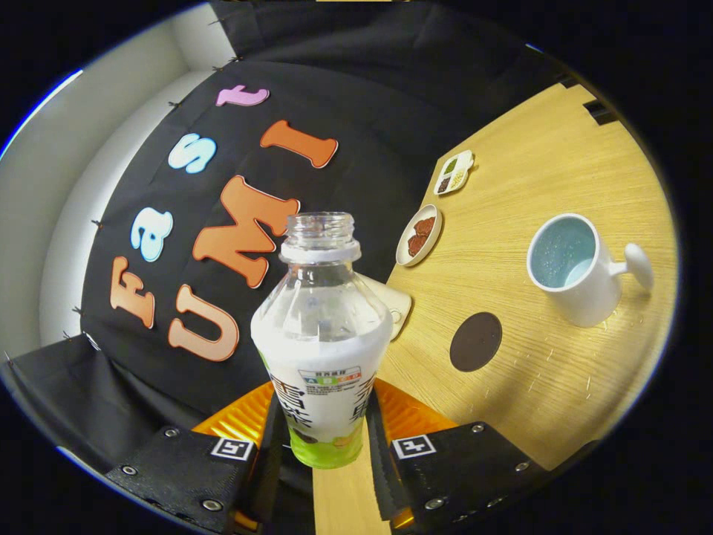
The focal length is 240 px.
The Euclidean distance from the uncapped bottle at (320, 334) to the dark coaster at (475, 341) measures 321 millimeters.
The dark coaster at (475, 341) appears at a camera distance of 318 millimeters.
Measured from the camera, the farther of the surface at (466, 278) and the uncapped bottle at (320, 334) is the surface at (466, 278).
